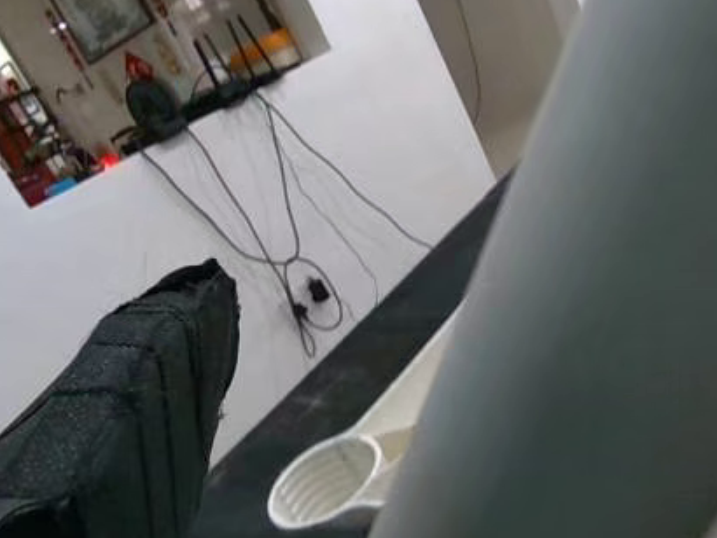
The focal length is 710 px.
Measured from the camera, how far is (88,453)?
0.067 metres

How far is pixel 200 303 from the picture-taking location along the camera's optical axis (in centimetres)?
9.3

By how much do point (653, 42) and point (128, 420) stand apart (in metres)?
0.057

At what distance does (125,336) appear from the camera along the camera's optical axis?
83 millimetres

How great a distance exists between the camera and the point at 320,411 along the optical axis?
550mm

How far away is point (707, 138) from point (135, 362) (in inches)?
2.36

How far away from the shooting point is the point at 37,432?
7.0cm

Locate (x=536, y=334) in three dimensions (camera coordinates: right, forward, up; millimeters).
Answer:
(13, 53, -5)

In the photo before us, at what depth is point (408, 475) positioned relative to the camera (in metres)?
0.071

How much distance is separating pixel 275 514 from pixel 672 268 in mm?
317

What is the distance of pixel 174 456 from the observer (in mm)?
81

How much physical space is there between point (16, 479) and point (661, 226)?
57 mm

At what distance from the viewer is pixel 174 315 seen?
3.47 inches

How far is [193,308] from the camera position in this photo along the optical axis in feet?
0.299

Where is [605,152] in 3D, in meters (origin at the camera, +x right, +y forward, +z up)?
(0.017, 0.047, 0.008)

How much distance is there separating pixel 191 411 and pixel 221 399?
0.013 metres

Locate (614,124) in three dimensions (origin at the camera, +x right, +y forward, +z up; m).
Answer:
(0.017, 0.046, 0.010)
